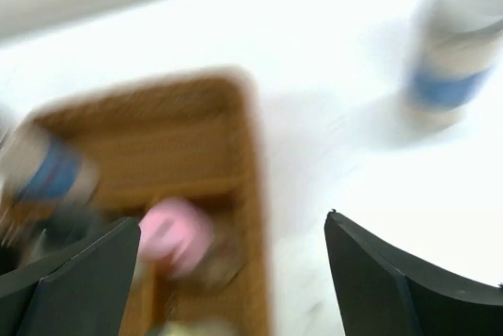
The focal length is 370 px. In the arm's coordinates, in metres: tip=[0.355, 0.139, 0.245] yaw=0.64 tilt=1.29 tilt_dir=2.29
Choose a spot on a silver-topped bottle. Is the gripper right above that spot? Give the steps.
Silver-topped bottle: at (463, 31)
Spot straight below the gripper: (306, 285)
Error right in the image ≈ 0.134 m
Error up in the image ≈ 0.138 m
Image right, in the arm's axes = (cos(yaw), sin(yaw)) = (cos(0.64), sin(0.64)) = (0.802, 0.597)
Image up, in the arm's axes = (-sin(yaw), cos(yaw)) = (-0.597, 0.802)
Move = error right * image right + error up * image up = 0.134 * (0.802, 0.597) + 0.138 * (-0.597, 0.802) = (0.025, 0.191) m
New position = tip + move = (0.355, 0.139) + (0.025, 0.191) = (0.380, 0.330) m
Length of the move = sqrt(0.025^2 + 0.191^2) = 0.193 m
Lined up (within 0.02 m)? 0.193 >= 0.02, so no
